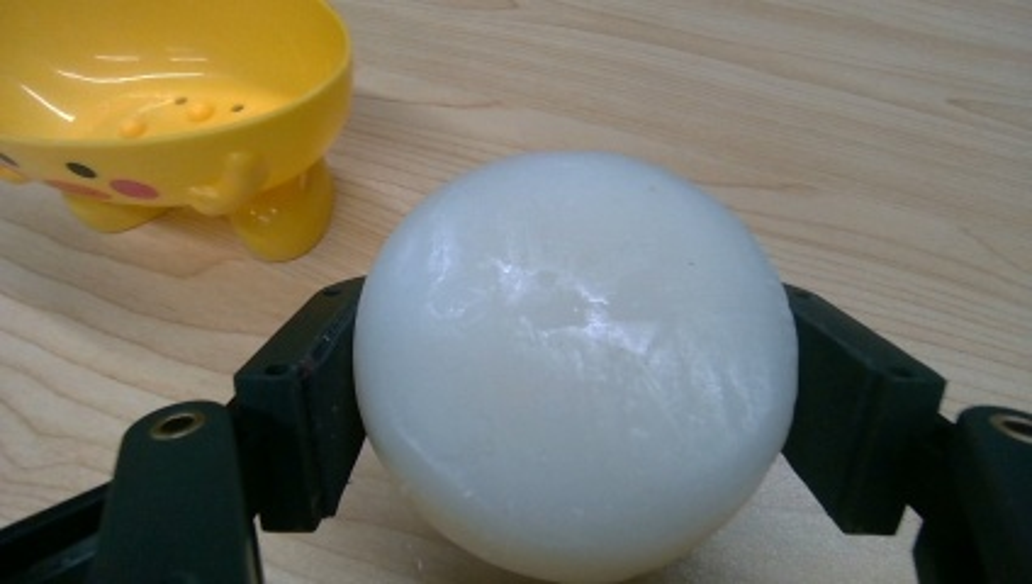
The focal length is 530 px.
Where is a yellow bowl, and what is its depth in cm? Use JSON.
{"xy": [176, 98], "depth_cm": 17.0}
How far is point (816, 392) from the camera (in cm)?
7.9
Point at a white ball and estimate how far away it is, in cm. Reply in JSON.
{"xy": [575, 334], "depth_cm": 7.1}
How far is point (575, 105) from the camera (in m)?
0.20
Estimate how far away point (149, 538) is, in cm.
5.0
